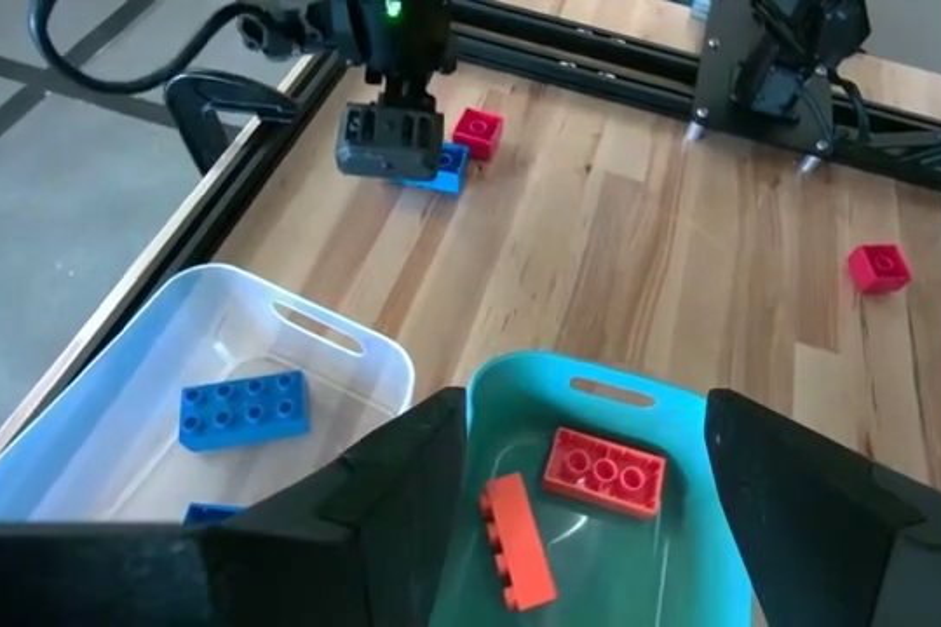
Query: Gripper needs to face the teal bin near [652, 572]. What's the shift across and up/down? Measure in millimetres. Reply in plain English.
Result: Needs 48 mm right and 182 mm down to point at the teal bin near [652, 572].
Query: How should I move, left or right, to get my gripper in line with the blue block near [241, 411]? Reply in plain English.
Result: Left, as far as I can tell.
Query: how much further forward from the jaw tips to the red block near [877, 263]
Measure in millimetres. Reply in plain English.
Result: It's 310 mm.
Query: Left/right offset of the red block near [877, 263] with respect to the end effector? Measure in millimetres. Reply in plain English.
Result: 235 mm right, roughly.
Query: Robot, how far forward along the gripper's pointing direction is the blue block near [241, 411] from your fingertips? Measure in millimetres. Reply in plain English.
Result: 174 mm ahead.
Query: would 300 mm of forward travel leave the gripper short of the teal bin near [652, 572]
Result: No
